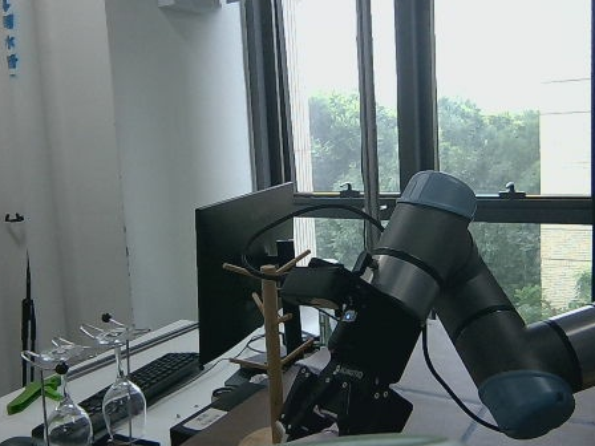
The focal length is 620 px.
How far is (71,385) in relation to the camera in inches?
59.16

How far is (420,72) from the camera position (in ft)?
9.552

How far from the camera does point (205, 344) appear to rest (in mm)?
1234

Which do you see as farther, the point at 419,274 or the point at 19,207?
the point at 19,207

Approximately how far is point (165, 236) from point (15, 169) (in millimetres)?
725

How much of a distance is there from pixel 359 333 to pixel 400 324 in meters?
0.037

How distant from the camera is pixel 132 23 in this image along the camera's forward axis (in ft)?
8.324

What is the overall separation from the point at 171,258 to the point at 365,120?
1.579 m

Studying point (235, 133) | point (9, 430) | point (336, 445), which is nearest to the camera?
point (336, 445)

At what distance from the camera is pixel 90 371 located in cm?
159.5

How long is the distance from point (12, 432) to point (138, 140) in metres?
1.544

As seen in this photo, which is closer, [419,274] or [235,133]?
[419,274]

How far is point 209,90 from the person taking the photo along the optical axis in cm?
301.4

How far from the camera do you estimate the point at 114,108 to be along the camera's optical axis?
2480mm

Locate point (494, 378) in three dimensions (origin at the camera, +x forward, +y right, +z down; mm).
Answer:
(574, 183, 145)

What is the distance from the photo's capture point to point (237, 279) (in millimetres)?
1336

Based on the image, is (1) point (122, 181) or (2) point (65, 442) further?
(1) point (122, 181)

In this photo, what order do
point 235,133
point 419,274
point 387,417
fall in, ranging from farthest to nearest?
point 235,133, point 419,274, point 387,417

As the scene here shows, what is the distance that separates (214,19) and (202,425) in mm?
2342

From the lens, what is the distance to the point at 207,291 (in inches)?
48.60

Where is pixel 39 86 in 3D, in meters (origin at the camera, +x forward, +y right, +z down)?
(2.568, -1.072, -0.566)

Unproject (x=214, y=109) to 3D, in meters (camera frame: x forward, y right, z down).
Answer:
(3.066, -0.412, -0.565)

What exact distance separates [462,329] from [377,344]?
0.447 feet
